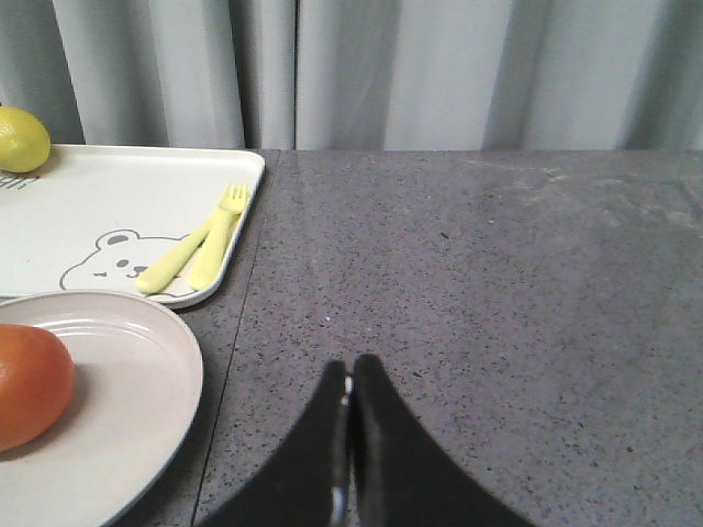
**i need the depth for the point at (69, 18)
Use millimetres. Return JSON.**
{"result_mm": 569}

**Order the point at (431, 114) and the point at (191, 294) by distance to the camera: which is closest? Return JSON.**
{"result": "point at (191, 294)"}

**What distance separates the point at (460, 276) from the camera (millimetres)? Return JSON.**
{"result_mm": 447}

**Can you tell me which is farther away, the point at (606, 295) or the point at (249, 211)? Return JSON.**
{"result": "point at (249, 211)"}

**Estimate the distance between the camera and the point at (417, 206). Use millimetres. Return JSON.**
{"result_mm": 542}

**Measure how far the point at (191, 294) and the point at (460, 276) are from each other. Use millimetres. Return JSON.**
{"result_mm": 214}

